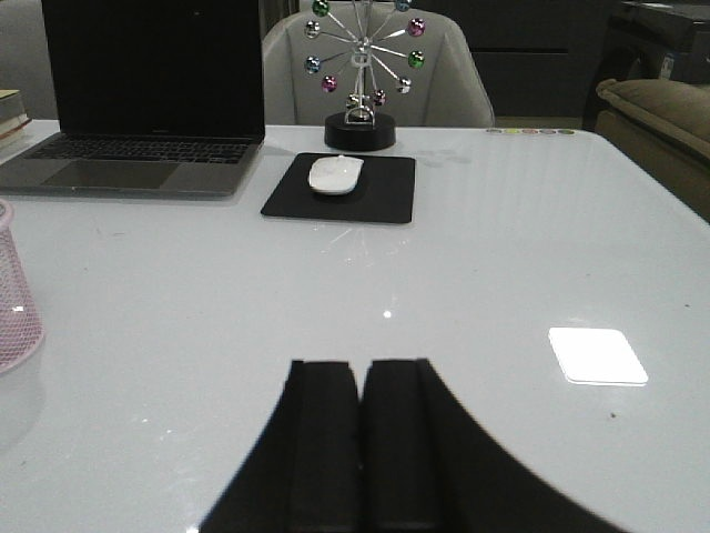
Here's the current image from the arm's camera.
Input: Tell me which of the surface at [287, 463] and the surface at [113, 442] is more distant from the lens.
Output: The surface at [113, 442]
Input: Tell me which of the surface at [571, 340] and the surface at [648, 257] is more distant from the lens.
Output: The surface at [648, 257]
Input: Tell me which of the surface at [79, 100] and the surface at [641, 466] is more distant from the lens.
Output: The surface at [79, 100]
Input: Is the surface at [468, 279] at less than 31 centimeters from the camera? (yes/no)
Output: No
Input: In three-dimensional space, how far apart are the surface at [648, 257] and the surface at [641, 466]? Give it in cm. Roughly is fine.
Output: About 26 centimeters
